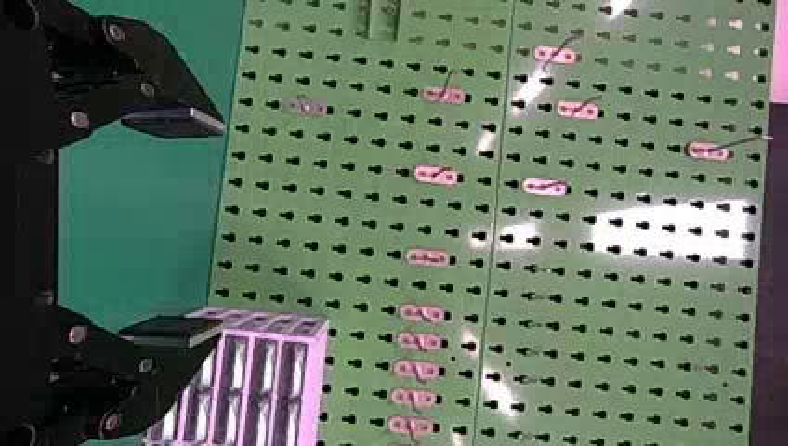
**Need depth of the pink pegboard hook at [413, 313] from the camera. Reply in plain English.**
From the lens, the pink pegboard hook at [413, 313] is about 28.2in away.

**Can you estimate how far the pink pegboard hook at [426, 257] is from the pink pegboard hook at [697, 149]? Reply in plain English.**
The distance of the pink pegboard hook at [697, 149] from the pink pegboard hook at [426, 257] is about 21.3in.

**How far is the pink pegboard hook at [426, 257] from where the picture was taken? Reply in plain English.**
Looking through the camera, the pink pegboard hook at [426, 257] is about 28.6in away.

